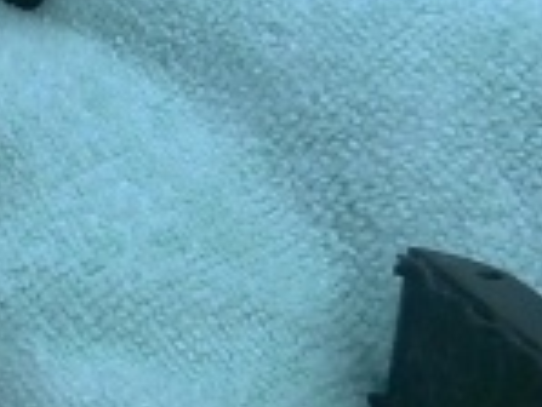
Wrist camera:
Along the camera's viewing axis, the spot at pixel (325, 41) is 109 mm out.
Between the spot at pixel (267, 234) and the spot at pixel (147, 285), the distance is 17 mm.
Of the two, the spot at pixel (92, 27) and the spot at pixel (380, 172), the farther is the spot at pixel (92, 27).
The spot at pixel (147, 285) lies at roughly 94 mm from the camera.
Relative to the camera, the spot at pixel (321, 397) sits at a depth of 91 mm.
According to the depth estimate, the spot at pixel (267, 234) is 101 mm from the camera.
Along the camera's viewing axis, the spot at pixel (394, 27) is 110 mm out.
